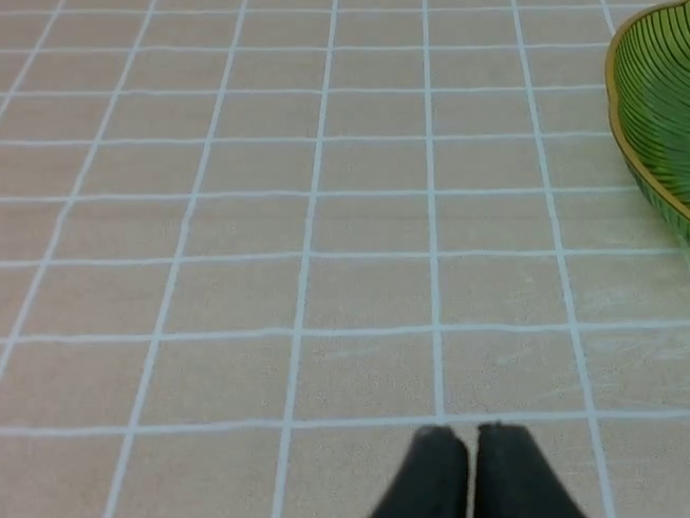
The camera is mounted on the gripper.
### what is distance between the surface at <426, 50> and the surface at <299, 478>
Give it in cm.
My estimate is 25.7 cm.

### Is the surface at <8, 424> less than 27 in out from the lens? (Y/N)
Y

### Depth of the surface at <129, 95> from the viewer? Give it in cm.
I'd estimate 44.6 cm.

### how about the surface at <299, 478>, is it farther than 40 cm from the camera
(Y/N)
N

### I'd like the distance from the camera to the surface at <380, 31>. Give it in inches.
19.1 in, roughly.

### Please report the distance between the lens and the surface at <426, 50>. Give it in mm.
I'd say 468 mm.

